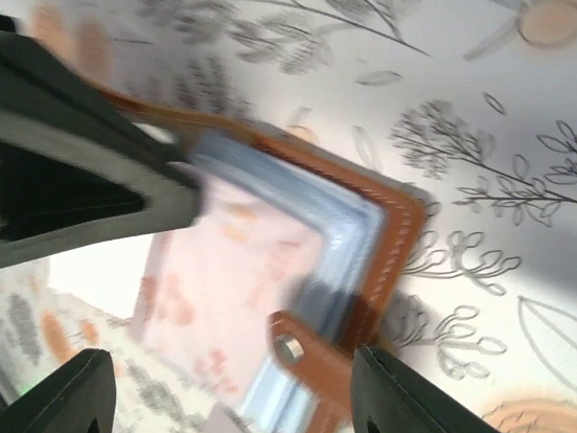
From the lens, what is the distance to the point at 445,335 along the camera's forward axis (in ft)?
0.413

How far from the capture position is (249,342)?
6.11 inches

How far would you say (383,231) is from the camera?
0.414 ft

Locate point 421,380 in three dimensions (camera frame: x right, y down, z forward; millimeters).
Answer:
(22, 27, 78)

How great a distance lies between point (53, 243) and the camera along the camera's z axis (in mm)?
136

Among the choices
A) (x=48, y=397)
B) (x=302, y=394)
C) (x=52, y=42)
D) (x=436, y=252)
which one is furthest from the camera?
(x=52, y=42)

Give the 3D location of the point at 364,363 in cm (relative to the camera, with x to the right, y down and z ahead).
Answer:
(1.5, 3.0, 9.5)

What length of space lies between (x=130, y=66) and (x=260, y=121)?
0.072 metres

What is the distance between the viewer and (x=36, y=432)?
5.8 centimetres

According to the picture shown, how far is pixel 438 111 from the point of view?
0.113 metres

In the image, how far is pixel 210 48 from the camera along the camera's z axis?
0.150 metres

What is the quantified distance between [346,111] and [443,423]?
85 mm

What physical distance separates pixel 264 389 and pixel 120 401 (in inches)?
5.65

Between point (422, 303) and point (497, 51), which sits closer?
point (497, 51)

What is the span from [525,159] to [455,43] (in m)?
0.030

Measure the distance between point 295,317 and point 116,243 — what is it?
0.090 metres

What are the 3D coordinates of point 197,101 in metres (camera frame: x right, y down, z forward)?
(-0.034, -0.042, 0.160)

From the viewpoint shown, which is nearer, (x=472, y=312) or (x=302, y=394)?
(x=472, y=312)

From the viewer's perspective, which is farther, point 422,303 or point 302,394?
point 302,394

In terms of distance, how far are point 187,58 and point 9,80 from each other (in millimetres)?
62

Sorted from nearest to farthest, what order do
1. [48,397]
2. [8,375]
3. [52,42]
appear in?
[48,397] < [52,42] < [8,375]

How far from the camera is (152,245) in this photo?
166mm

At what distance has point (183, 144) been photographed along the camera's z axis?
148 millimetres
